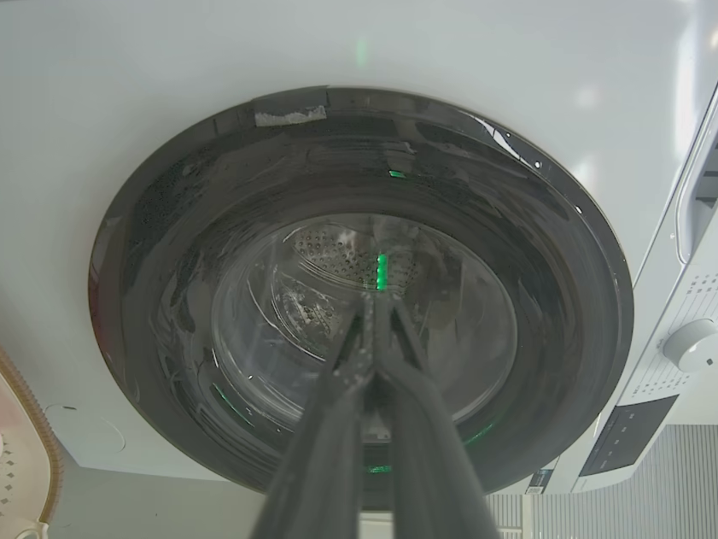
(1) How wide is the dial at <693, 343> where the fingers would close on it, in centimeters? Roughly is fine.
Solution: 6 cm
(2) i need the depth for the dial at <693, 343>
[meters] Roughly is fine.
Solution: 0.44 m
